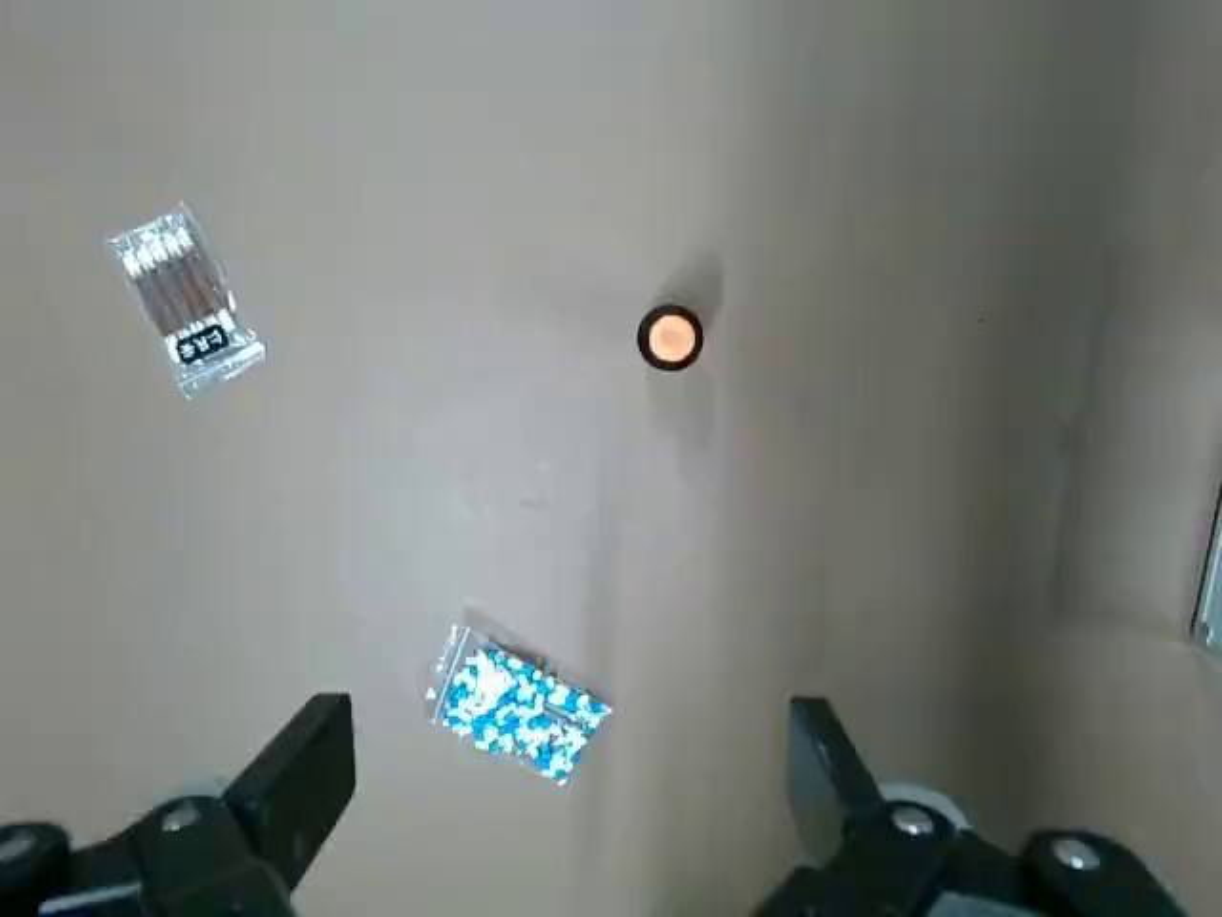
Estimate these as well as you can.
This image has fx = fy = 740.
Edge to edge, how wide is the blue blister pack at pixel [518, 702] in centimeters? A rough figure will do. 10
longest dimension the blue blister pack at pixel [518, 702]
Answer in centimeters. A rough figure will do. 14
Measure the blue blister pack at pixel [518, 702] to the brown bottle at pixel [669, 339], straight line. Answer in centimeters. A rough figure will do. 33
